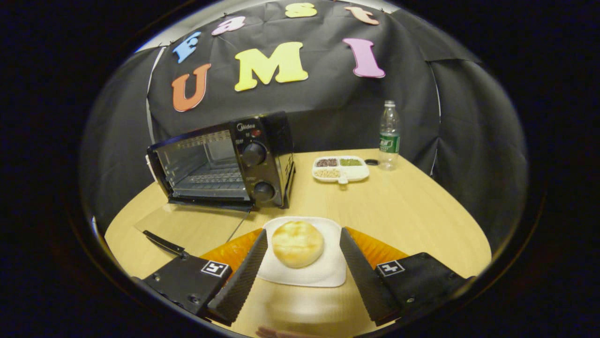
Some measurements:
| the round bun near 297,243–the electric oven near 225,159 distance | 0.452 m |
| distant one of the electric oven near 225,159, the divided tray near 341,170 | The electric oven |
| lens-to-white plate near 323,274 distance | 0.150 m |
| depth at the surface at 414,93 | 0.492 m |
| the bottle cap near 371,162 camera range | 0.470 m |
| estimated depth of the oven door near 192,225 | 0.259 m |
